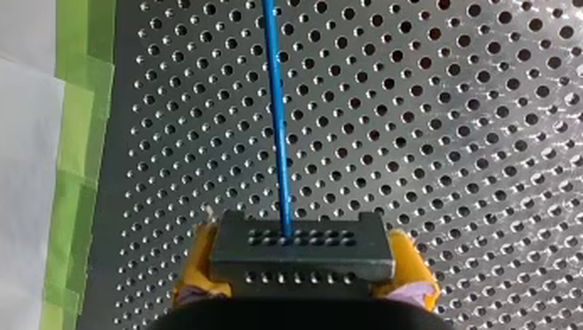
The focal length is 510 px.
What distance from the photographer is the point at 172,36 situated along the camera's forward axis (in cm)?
38.7

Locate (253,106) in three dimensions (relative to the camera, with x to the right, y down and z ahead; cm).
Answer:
(-2.9, -4.5, 39.2)

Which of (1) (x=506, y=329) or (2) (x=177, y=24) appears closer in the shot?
(2) (x=177, y=24)

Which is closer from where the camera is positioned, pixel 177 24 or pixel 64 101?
pixel 177 24

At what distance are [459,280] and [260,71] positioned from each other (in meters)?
0.23

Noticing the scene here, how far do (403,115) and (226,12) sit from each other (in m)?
0.15

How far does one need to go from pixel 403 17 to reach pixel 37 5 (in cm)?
28.2

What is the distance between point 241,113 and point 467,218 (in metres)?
0.19

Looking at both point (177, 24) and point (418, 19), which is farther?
point (177, 24)

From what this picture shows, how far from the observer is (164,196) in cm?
44.2

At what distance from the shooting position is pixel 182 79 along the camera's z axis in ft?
1.30

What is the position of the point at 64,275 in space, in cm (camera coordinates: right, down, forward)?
(-22.0, 10.7, 49.4)

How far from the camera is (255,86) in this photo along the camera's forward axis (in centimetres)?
38.6

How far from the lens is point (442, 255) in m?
0.40

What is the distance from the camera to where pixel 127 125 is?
42.2 cm

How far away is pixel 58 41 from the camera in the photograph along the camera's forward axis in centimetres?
41.0

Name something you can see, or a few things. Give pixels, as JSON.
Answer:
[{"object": "connector", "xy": [302, 250]}, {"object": "thin blue cable", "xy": [277, 81]}]

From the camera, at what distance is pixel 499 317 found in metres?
0.41
